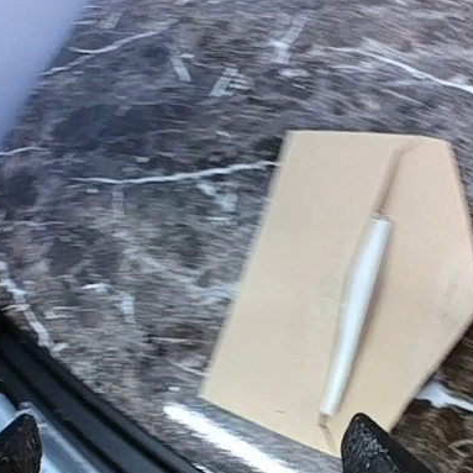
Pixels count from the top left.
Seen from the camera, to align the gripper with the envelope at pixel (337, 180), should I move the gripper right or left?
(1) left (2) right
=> 2
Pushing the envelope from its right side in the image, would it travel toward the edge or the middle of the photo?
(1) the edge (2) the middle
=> 2
